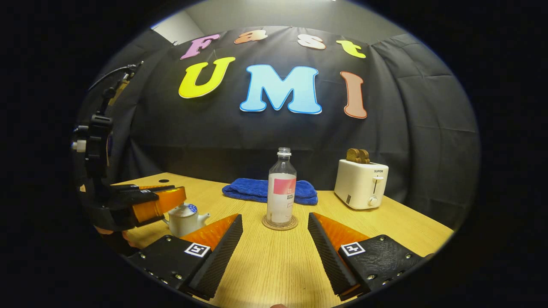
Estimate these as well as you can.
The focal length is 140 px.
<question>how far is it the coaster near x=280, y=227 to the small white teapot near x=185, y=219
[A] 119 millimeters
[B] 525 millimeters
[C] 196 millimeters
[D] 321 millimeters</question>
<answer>C</answer>
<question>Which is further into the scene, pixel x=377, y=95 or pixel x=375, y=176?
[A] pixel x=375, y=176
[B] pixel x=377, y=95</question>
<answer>B</answer>
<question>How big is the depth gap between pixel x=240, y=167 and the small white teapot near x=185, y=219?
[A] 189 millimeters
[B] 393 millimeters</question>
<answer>B</answer>
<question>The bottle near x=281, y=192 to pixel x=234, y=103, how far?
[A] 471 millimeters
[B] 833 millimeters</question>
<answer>A</answer>
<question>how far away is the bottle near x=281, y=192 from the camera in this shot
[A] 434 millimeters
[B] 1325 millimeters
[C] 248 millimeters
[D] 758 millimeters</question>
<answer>C</answer>
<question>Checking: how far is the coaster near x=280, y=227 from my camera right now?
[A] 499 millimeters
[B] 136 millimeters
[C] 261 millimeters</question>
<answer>C</answer>
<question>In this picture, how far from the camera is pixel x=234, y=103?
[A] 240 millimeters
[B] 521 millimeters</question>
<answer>B</answer>
